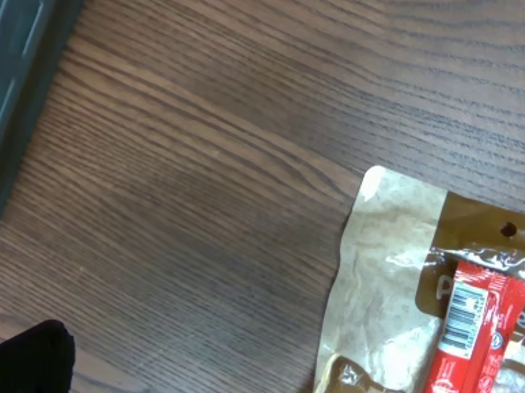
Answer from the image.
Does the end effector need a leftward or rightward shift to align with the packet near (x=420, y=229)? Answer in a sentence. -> In this image, the packet near (x=420, y=229) sits on the gripper's right.
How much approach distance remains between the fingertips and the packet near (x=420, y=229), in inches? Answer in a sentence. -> The gripper's remaining advance to be level with the packet near (x=420, y=229) is 5.1 in.
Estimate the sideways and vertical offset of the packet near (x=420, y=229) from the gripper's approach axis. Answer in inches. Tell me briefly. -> Go 2.5 in right and 1.9 in down.
